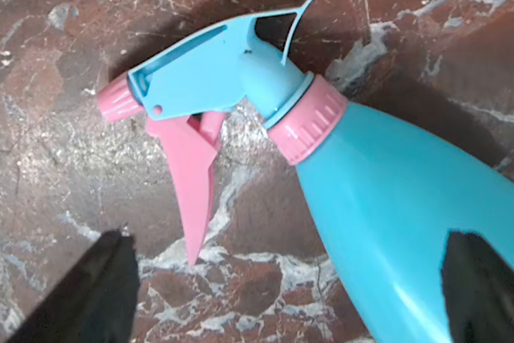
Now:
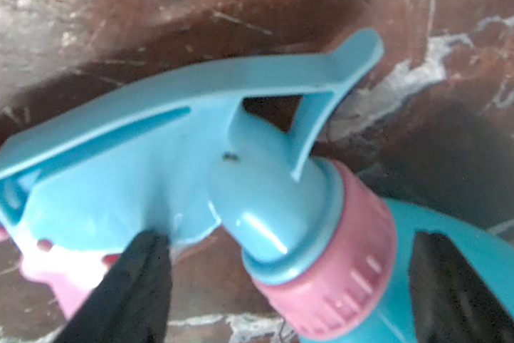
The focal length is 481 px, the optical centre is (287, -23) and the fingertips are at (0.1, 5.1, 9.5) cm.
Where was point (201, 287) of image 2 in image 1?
[257, 219]
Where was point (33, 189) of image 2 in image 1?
[153, 76]
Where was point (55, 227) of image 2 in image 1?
[163, 98]
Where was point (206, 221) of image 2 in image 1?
[238, 93]
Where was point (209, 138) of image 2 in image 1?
[237, 42]
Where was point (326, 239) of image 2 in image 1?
[299, 95]
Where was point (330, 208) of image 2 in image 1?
[303, 82]
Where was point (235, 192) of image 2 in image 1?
[250, 70]
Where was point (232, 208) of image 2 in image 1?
[249, 80]
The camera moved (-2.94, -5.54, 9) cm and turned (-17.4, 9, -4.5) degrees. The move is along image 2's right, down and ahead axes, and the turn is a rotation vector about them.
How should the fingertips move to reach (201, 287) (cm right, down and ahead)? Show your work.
Match in image 1: (257, 219)
Lens distortion: small
With the camera's turn undone = (257, 219) rotated by (17.4, -9, 4.5) degrees = (174, 54)
Parallax in y = 54 - 287 = -233 px
Pixels from centre = 54 - (-23) = 77 px
Depth = (focal length * move down - pixels from centre * move ahead) / parallax = (481 * (-5.54) - 77 * 9) / (-233) = (-2664.74 - 693) / (-233) = -3357.74 / (-233) = 14.4 cm
Right of the camera: about -2.6 cm
Down from the camera: about 8.7 cm
Offset = (right, down, depth) - fingertips = (-2.6, 8.7, 14.4) - (0.1, 5.1, 9.5) = (-2.7, 3.6, 4.9) cm
Would the fingertips close on that exact spot? no
